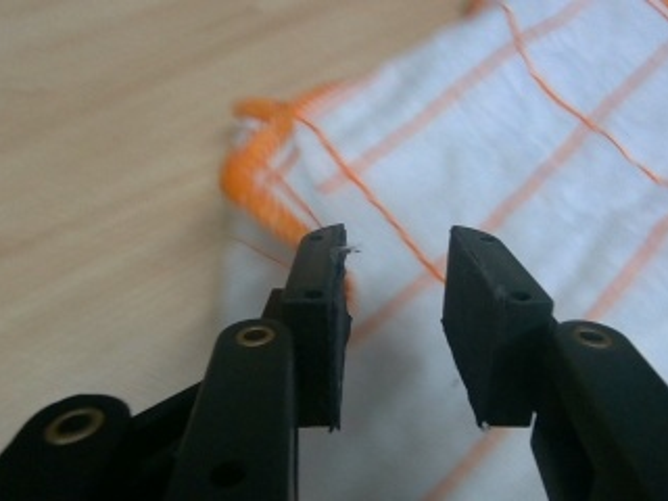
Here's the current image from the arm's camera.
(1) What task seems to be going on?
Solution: The gripper seems to be getting ready to grasp or move a cloth on a table.
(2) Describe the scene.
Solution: Two black gripper jaws reach in from the bottom of the view, over a white cloth with orange lines and an orange edge. The cloth lies on a light, wood-look surface. The picture is somewhat blurry.
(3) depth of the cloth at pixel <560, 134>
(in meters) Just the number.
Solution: 0.172
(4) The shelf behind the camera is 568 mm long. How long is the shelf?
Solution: 568 mm
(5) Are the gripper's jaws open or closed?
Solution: Open, with nothing held
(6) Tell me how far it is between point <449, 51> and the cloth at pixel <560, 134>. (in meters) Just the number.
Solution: 0.060
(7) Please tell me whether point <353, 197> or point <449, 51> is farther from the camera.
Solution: point <449, 51>
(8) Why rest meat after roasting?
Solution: Resting lets the juices settle so that less is lost when the meat is cut.
